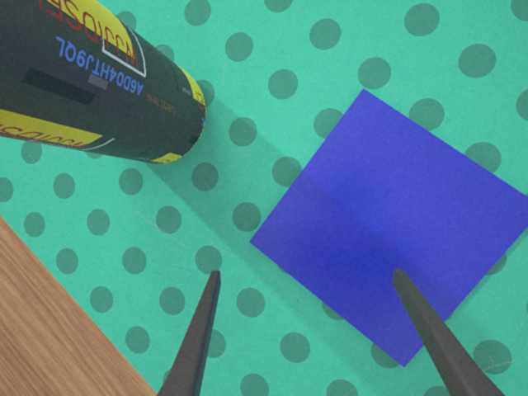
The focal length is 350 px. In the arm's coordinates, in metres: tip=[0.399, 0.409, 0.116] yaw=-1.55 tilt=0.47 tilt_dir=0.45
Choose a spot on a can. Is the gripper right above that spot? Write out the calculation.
Can: at (92, 84)
Where the gripper would land: (322, 241)
Error right in the picture ~ -0.062 m
Error up in the picture ~ 0.055 m
Picture right, in the arm's axes = (cos(yaw), sin(yaw)) = (cos(-1.55), sin(-1.55)) = (0.021, -1.000)
Picture up, in the arm's axes = (-sin(yaw), cos(yaw)) = (1.000, 0.021)
Move = error right * picture right + error up * picture up = -0.062 * (0.021, -1.000) + 0.055 * (1.000, 0.021) = (0.054, 0.063) m
Goal = tip + move = (0.399, 0.409) + (0.054, 0.063) = (0.453, 0.472) m
Length of the move = sqrt(0.054**2 + 0.063**2) = 0.083 m
Lined up (within 0.02 m)? 0.083 >= 0.02, so no
